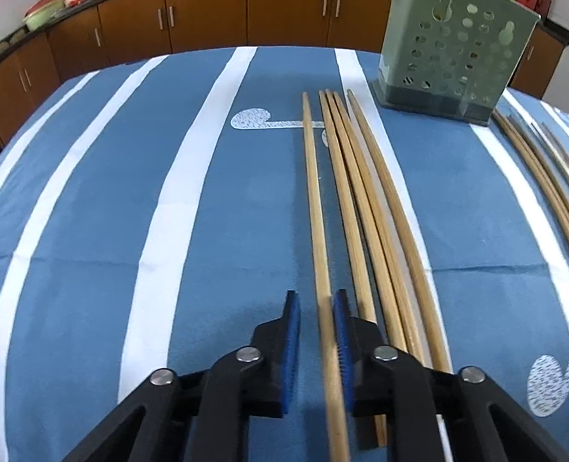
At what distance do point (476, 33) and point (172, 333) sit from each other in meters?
0.303

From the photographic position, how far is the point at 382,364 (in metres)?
0.071

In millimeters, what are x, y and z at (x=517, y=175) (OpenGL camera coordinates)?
(206, 50, -188)

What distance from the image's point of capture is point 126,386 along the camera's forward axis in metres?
0.104

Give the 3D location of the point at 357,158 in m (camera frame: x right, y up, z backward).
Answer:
(0.049, 0.050, -0.185)

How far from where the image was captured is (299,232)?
0.155m

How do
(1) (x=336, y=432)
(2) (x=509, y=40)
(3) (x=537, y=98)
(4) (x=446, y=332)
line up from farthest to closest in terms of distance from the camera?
(3) (x=537, y=98) > (2) (x=509, y=40) > (4) (x=446, y=332) > (1) (x=336, y=432)

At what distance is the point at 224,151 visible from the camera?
0.196 metres

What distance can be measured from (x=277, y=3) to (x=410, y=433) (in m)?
1.397

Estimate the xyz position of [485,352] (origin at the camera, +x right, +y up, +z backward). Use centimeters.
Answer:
(10.1, -6.4, -10.9)

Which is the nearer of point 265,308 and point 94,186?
point 265,308

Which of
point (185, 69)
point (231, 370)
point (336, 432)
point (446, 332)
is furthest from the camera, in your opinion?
point (185, 69)

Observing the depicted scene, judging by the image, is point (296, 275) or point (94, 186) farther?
point (94, 186)

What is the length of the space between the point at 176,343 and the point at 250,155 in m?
0.130

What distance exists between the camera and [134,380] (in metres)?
0.107

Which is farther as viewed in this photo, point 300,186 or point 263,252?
point 300,186

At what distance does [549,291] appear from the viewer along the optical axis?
12.4cm

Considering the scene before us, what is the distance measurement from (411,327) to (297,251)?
69 mm

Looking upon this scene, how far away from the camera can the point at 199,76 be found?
0.903 feet

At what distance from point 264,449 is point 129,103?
316 millimetres

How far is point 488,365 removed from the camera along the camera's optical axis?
10.5cm

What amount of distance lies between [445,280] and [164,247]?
0.510 feet

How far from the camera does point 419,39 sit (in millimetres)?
177
